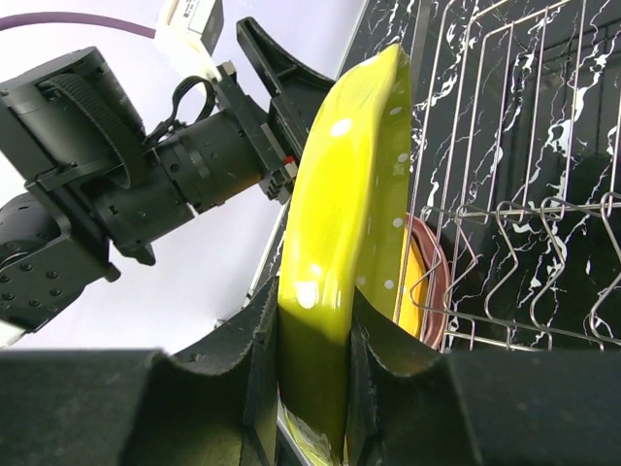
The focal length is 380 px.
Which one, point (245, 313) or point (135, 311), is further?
point (135, 311)

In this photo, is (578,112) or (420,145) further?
(420,145)

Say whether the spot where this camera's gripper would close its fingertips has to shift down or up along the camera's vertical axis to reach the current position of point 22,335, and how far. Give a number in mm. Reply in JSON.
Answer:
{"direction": "down", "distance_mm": 44}

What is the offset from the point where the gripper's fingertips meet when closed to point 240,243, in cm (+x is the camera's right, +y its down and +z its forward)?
(-14.2, -0.8, 59.0)

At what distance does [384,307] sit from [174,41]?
220 mm

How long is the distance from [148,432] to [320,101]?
22.8 cm

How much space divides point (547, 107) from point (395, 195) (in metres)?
0.253

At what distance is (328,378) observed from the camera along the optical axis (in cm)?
10.1

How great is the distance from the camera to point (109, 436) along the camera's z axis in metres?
0.030

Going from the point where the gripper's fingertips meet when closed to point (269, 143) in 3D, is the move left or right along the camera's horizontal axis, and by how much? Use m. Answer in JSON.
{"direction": "left", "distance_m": 0.026}

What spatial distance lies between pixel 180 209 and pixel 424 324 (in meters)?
0.232

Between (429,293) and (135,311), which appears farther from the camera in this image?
(135,311)

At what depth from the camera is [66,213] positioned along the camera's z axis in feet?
0.723

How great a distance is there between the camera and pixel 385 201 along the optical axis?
18.2 cm

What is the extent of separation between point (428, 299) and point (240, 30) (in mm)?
269

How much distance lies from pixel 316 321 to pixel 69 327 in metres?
0.676

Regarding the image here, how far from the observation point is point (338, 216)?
4.07 inches

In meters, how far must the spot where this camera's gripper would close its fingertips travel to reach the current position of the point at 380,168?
0.066

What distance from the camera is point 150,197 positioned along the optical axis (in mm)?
233

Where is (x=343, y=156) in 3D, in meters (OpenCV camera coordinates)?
(0.008, -0.023, 0.107)

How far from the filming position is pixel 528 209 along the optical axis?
12.64 inches

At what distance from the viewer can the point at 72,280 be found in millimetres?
233

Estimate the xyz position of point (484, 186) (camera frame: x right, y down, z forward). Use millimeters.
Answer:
(167, -49, 371)

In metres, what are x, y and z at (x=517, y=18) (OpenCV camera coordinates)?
(0.211, -0.226, 0.389)

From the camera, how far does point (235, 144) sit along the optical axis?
238 mm

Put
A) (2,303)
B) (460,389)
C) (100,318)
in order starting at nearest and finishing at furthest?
1. (460,389)
2. (2,303)
3. (100,318)

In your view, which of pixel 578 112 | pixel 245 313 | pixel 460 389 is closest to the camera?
pixel 460 389
